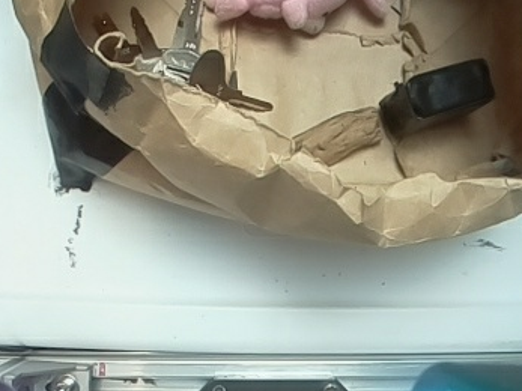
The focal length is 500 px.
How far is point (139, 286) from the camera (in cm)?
27.8
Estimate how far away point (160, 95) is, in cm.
17.2
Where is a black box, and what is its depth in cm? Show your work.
Location: (440, 96)
Endpoints: (381, 116), (490, 76)
Span in the image = √((490 - 381)² + (116 - 76)²) = 116 px
Physical span ≈ 5.6 cm
Distance = focal length · physical span / span in the image = 500 · 5.6 / 116 = 24.1 cm
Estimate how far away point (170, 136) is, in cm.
17.7
